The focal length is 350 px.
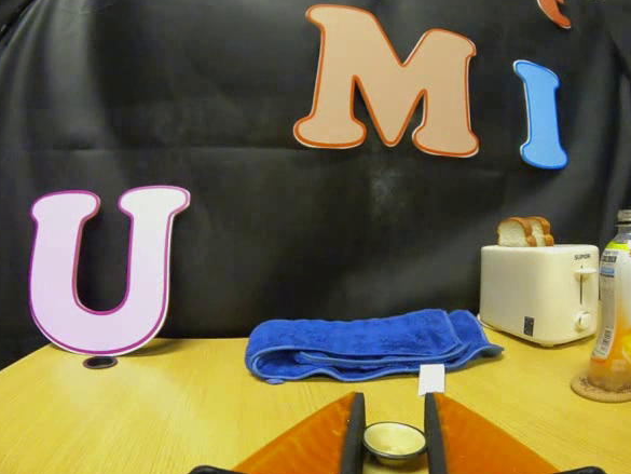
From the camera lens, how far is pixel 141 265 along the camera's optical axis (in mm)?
514

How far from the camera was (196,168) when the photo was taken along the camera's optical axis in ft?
1.82

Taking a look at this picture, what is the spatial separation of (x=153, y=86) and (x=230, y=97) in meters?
0.15

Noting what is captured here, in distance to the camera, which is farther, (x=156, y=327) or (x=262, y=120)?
(x=262, y=120)

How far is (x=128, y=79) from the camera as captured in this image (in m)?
0.51

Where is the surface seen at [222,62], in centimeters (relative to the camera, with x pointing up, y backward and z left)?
(34.4, -52.8, 18.3)

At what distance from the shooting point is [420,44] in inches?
22.02

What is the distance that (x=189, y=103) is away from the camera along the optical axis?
53.6 cm

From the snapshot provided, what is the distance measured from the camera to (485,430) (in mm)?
96

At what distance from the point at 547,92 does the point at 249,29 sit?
70.3 cm

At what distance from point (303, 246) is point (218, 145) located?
0.25 m

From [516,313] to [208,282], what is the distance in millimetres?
528

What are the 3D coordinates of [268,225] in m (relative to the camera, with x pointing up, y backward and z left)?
(0.023, -0.583, 0.081)

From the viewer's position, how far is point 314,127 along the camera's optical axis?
53.5 cm

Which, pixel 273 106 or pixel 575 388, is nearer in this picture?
pixel 575 388

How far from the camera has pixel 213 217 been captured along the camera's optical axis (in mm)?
568

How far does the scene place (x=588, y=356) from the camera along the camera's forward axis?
0.33 meters

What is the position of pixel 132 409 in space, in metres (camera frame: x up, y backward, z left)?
(-0.197, -0.285, 0.208)

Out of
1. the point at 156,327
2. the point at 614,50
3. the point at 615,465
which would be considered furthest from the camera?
the point at 614,50

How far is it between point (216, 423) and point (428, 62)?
72.1 cm

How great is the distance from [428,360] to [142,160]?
0.57 meters

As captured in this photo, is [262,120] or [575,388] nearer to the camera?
[575,388]

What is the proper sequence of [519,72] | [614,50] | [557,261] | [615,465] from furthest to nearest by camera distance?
[614,50], [519,72], [557,261], [615,465]
